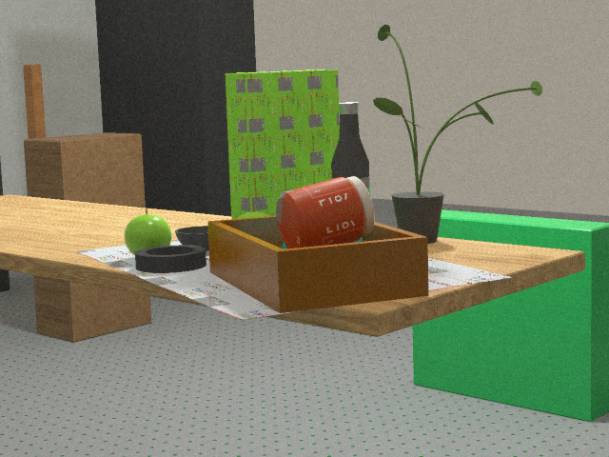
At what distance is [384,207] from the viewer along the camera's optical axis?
6.928 metres

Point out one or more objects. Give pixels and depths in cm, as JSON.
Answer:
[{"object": "jar", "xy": [325, 213], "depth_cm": 144.1}]

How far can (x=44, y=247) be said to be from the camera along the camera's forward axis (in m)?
1.910

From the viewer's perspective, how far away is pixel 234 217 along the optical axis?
6.041 ft

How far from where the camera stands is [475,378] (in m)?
3.005

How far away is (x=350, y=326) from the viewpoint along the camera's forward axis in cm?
136.1

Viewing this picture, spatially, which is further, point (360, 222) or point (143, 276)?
point (143, 276)

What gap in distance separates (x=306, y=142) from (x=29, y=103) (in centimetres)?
274.6

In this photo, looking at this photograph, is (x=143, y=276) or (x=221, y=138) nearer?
(x=143, y=276)

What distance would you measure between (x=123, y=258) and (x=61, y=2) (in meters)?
5.112

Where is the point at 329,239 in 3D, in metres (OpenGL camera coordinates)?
(0.033, -0.014, -1.453)

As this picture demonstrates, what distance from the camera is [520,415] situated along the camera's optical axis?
112.48 inches

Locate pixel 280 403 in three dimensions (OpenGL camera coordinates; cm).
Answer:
(-6.6, -47.2, -302.9)

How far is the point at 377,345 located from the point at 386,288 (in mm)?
2237

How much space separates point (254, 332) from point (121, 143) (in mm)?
795

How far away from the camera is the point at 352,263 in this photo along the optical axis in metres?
1.372

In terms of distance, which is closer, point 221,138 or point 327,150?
point 327,150

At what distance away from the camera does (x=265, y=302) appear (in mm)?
1392
